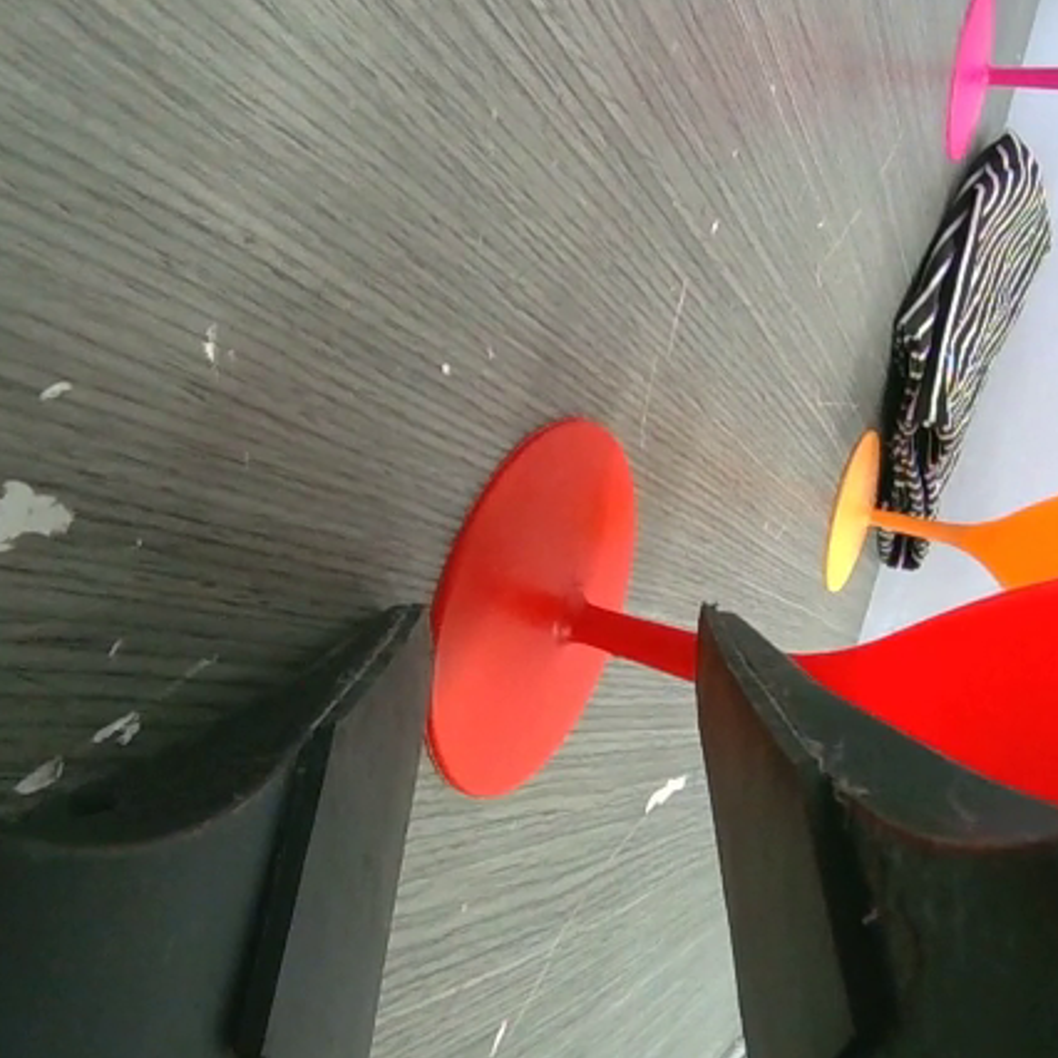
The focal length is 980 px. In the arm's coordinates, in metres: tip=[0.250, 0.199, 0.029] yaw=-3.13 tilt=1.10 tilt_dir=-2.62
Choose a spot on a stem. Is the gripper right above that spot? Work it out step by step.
Stem: at (664, 649)
Going straight down, the gripper lands at: (448, 596)
Gap right in the image ≈ 0.037 m
Gap up in the image ≈ -0.023 m
Image right, in the arm's axes = (cos(yaw), sin(yaw)) = (cos(-3.13), sin(-3.13)) = (-1.000, -0.012)
Image up, in the arm's axes = (-sin(yaw), cos(yaw)) = (0.012, -1.000)
Move = gap right × image right + gap up × image up = 0.037 × (-1.000, -0.012) + (-0.023) × (0.012, -1.000) = (-0.037, 0.023) m
Target = tip + move = (0.250, 0.199) + (-0.037, 0.023) = (0.213, 0.222) m
Length of the move = √((-0.037)² + 0.023²) = 0.044 m
Lined up (within 0.02 m)? 0.044 ≥ 0.02, so no
